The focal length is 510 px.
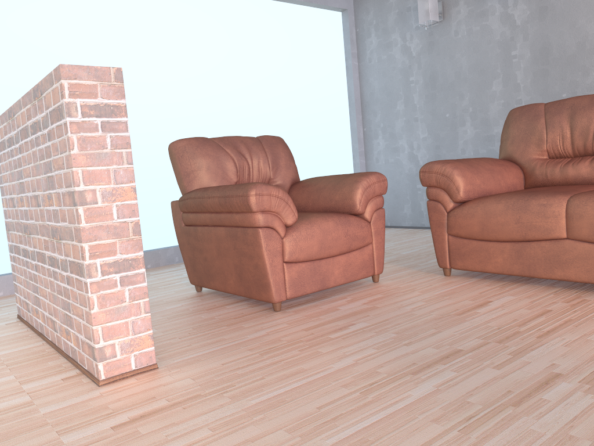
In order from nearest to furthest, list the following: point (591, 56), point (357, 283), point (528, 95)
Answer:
point (357, 283) → point (591, 56) → point (528, 95)

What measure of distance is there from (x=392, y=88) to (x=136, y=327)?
4127 mm

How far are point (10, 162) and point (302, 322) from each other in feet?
5.16

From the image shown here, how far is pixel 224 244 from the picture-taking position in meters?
2.63

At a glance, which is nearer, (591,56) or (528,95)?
(591,56)

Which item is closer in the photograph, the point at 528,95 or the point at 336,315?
the point at 336,315

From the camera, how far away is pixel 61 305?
2.01m

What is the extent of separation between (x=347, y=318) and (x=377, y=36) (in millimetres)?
3867

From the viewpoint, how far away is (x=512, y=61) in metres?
4.22

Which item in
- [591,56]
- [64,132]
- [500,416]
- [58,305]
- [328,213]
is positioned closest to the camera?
[500,416]

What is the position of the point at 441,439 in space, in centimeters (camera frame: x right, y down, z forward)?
(34, 51, 121)

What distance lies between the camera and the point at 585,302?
2180 mm

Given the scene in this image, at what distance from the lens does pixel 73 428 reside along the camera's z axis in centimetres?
143

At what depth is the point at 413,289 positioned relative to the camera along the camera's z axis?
105 inches

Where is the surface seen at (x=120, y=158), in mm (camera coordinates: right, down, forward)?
(-599, -220, 1750)

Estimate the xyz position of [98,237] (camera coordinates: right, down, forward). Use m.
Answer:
(-0.66, 0.05, 1.71)

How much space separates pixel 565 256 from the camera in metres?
2.36

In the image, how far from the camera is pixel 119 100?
174 cm

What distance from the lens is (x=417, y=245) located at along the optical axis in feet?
13.5

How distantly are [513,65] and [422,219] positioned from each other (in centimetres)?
164

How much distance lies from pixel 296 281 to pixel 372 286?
543 millimetres

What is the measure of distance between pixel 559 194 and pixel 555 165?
2.07 feet

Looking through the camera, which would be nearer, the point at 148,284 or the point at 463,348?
the point at 463,348
